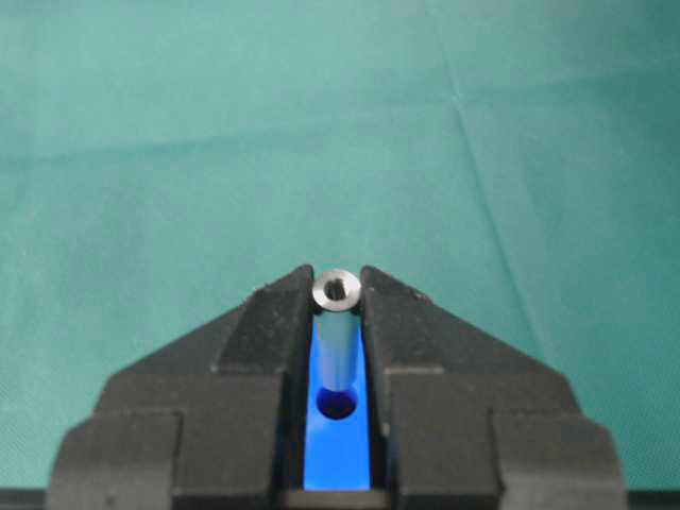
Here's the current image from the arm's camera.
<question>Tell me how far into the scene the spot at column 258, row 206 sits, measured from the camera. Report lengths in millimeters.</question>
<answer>Its depth is about 318 mm.</answer>
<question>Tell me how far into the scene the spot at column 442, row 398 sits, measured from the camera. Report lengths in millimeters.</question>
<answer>Its depth is about 89 mm.</answer>
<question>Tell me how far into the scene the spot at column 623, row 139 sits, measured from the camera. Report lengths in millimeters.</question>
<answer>Its depth is about 336 mm.</answer>
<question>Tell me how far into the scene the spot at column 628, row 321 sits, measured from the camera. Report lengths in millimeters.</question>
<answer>Its depth is about 284 mm.</answer>
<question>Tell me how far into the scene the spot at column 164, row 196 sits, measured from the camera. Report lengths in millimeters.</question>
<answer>Its depth is about 323 mm.</answer>
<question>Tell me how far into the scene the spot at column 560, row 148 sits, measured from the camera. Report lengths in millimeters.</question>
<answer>Its depth is about 333 mm.</answer>
